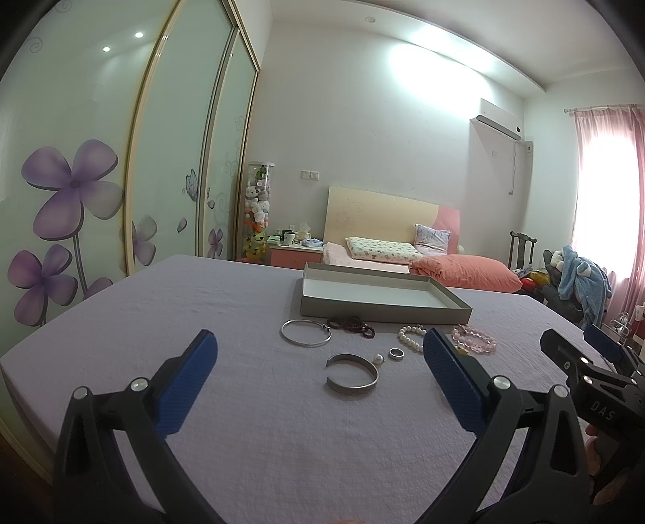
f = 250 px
[INFO] estimated depth of the point at (386, 219): 2.41 m
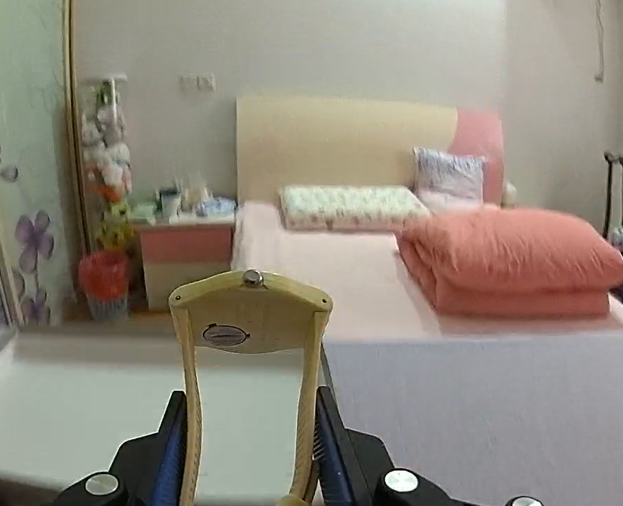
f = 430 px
[INFO] estimated depth of the point at (499, 37): 2.15 m
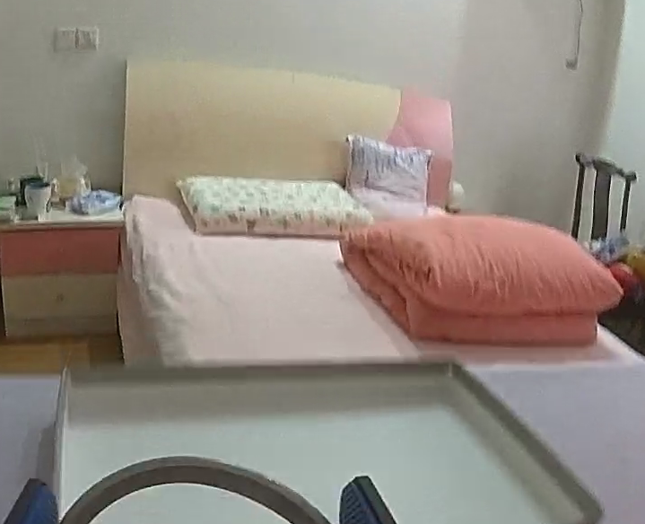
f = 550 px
[INFO] estimated depth of the point at (300, 168): 2.33 m
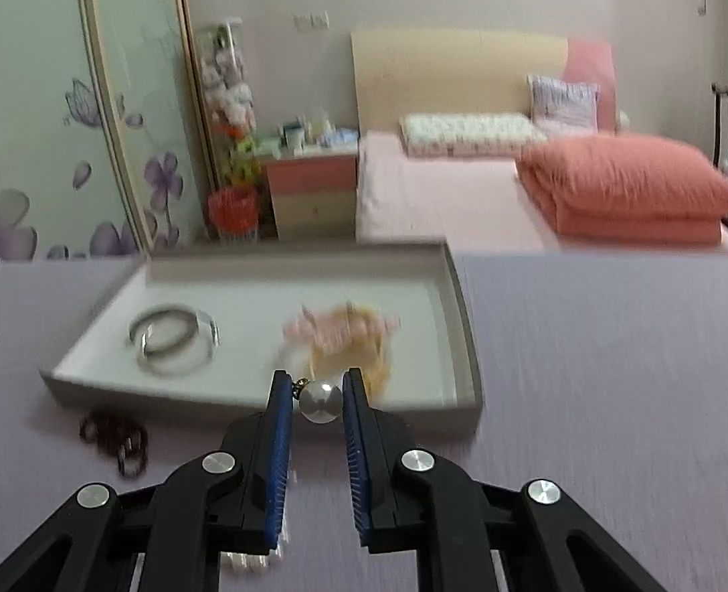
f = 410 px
[INFO] estimated depth of the point at (103, 364): 0.31 m
